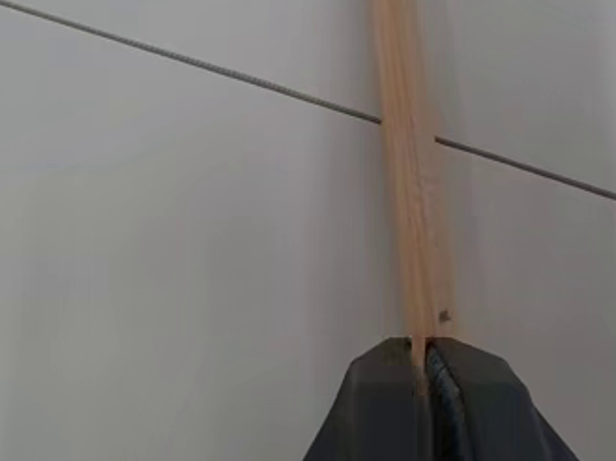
I'd like the distance from the camera to point (240, 81).
A. 2.0 cm B. 6.9 cm C. 3.7 cm D. 12.7 cm
D. 12.7 cm
Which of point (560, 454) and point (287, 205) is at the greater distance from the camera?
A. point (287, 205) B. point (560, 454)
A. point (287, 205)
Tell me the distance from the camera to point (36, 59).
A. 13.0 cm B. 19.0 cm
A. 13.0 cm
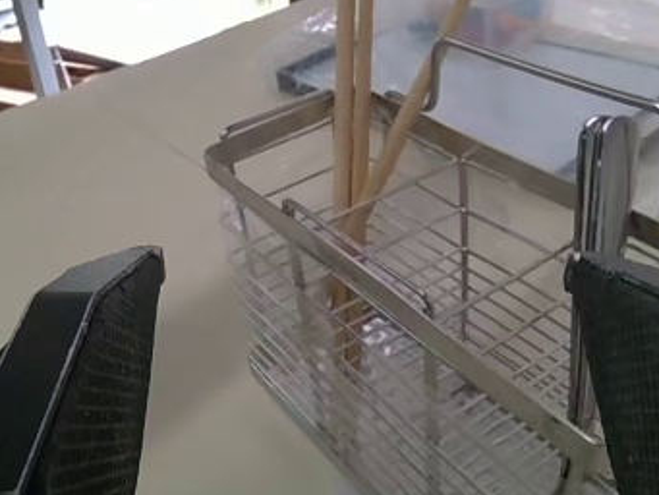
I'd like the distance from the camera to point (468, 145).
A. 15.6 cm B. 29.7 cm
B. 29.7 cm
Tell me the distance from the camera to point (84, 434).
A. 6.8 cm B. 22.9 cm C. 12.4 cm D. 42.0 cm
A. 6.8 cm
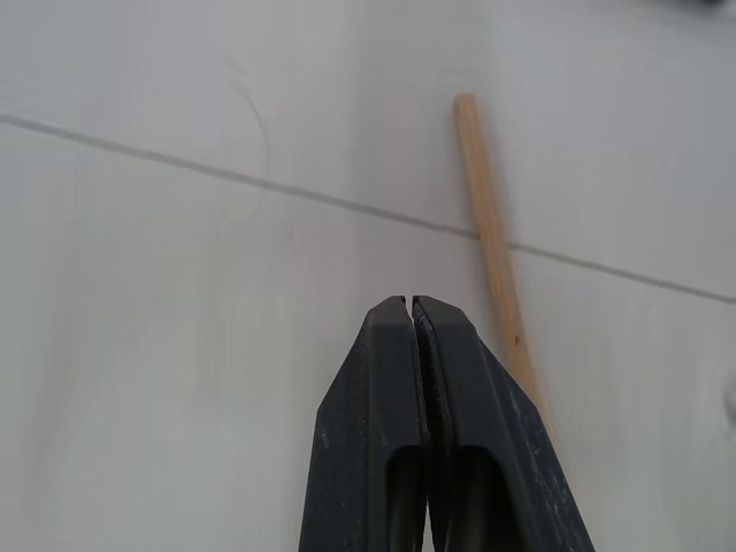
I'd like the distance from the camera to point (483, 245).
A. 16.0 cm B. 8.7 cm
A. 16.0 cm
Tell me the distance from the camera to point (290, 271).
A. 15.2 cm B. 59.7 cm C. 30.1 cm
A. 15.2 cm
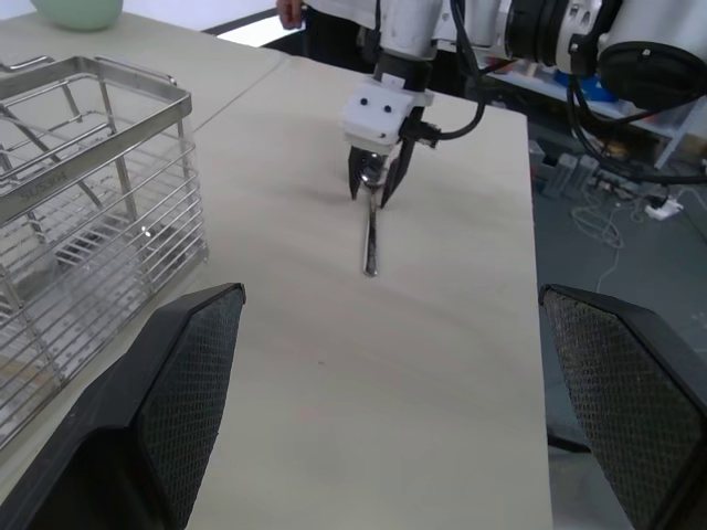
I'd like the distance from the camera to point (639, 22).
A. 15.0 cm B. 27.4 cm C. 50.2 cm
B. 27.4 cm
Tell me the distance from the camera to point (122, 330).
A. 13.8 cm B. 28.7 cm C. 41.5 cm D. 19.9 cm
B. 28.7 cm
